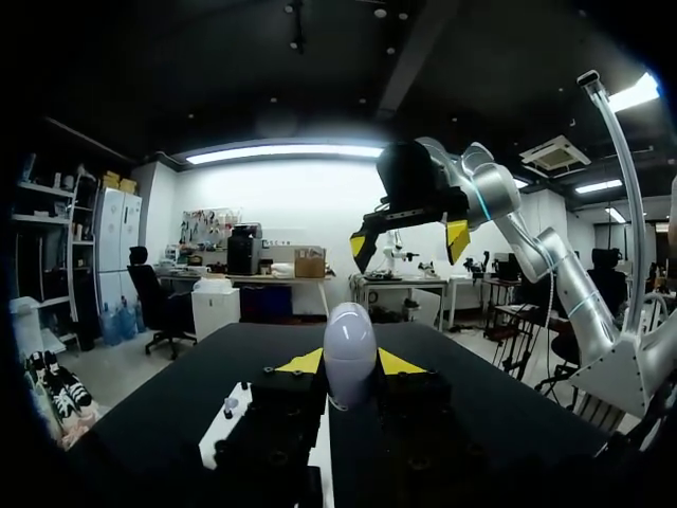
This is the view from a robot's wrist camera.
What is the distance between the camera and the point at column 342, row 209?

3.142 m

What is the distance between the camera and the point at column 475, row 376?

0.357 m

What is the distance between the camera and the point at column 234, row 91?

1.986 m

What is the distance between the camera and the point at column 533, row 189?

3.368 m

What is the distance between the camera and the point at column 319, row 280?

2.486 m

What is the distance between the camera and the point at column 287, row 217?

3.052 m

